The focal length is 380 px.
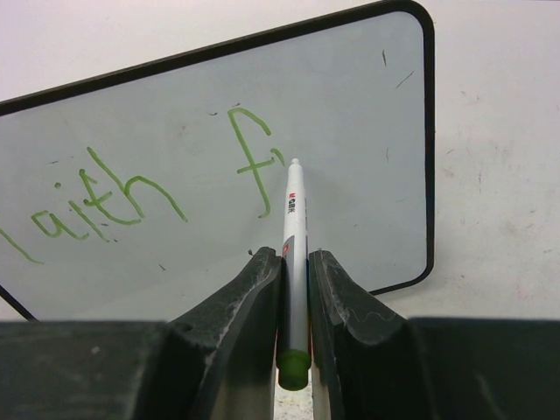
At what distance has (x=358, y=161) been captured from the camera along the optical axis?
0.713ft

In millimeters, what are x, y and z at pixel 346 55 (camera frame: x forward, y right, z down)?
(183, 32, -75)

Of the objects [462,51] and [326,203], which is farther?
[462,51]

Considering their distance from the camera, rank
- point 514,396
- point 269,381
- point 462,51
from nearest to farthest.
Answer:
point 514,396 < point 269,381 < point 462,51

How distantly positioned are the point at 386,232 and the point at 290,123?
10.1 centimetres

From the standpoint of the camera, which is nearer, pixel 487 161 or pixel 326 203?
pixel 326 203

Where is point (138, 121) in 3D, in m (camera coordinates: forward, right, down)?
(0.196, -0.071, -0.045)

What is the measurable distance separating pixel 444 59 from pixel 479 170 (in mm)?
156

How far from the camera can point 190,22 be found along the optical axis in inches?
21.44

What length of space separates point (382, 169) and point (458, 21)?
357 millimetres

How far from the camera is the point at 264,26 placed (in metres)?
0.514

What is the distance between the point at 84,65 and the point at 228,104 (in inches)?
17.62

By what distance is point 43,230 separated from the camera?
232 millimetres

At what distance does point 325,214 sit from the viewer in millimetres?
239

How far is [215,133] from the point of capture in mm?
202

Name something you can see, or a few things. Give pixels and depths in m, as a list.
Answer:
- white marker [292, 227]: 0.161 m

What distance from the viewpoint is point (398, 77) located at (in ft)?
0.624

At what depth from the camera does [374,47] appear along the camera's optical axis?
182 millimetres
